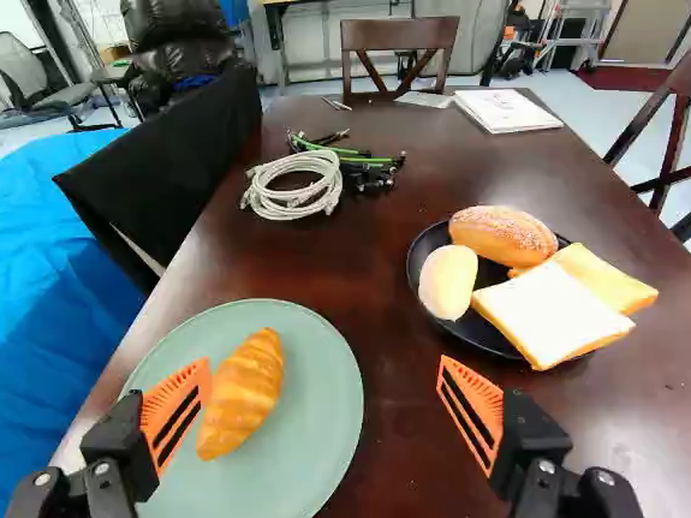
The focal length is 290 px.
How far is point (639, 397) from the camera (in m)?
0.29
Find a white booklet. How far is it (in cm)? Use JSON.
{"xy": [501, 111], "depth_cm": 73.3}
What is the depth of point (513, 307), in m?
0.33
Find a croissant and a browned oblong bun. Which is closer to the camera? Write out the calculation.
Croissant: pixel (248, 379), depth ~ 27.9 cm
Browned oblong bun: pixel (505, 234), depth ~ 36.2 cm
Compare the depths: 27.9 < 36.2
Closer: croissant
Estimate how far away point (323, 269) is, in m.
0.43
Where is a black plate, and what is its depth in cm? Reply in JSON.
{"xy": [472, 329], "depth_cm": 33.9}
